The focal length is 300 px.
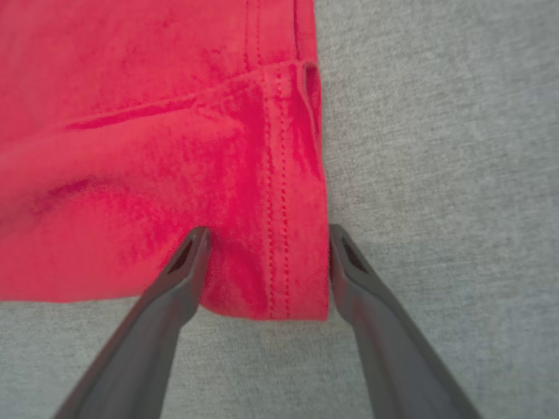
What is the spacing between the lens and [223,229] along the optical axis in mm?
104

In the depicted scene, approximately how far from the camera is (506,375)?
9.8 centimetres

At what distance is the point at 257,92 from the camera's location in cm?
9.4

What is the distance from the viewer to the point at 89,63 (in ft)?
0.362

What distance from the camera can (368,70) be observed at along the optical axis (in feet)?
0.324

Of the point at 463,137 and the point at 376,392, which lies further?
the point at 463,137

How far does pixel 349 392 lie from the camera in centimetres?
10.6

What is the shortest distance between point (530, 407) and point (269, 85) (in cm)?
13.6

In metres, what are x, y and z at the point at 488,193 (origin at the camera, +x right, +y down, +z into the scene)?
(0.064, -0.005, 0.095)

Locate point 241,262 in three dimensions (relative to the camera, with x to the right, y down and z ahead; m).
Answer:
(-0.014, 0.019, 0.103)

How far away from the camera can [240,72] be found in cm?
9.9

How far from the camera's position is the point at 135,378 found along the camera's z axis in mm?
58

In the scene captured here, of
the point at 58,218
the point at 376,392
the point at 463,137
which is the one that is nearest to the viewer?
the point at 376,392

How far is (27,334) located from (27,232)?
0.049 meters

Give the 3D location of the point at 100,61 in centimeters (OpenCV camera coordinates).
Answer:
(-7.1, -5.9, 11.0)

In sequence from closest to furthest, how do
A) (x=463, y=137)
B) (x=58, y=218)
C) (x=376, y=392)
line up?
(x=376, y=392) < (x=463, y=137) < (x=58, y=218)

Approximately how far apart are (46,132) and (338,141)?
0.118 metres

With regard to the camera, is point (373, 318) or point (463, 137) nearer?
point (373, 318)

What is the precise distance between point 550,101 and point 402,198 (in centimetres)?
5.1

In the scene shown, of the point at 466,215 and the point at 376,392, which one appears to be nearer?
the point at 376,392

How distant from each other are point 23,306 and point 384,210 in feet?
0.522

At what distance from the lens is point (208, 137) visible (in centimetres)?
10.1

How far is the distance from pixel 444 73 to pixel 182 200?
9.7cm
